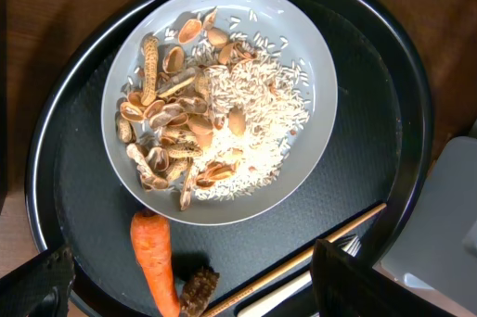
How far am I from the bowl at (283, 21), measured at the fingertips, in cm? Round it. Answer in a sentence.
=> The gap between the jaw tips and the bowl is about 19 cm.
Is the target, the large round black tray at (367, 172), left or right of where the fingers are? Answer in a sentence.
=> Aligning the TCP with the large round black tray requires a shift to the right.
Distance from the jaw tips to the large round black tray along the approach axis, in cm? Round it. Answer in a sentence.
=> The remaining forward travel before the fingers are even with the large round black tray is 19 cm.
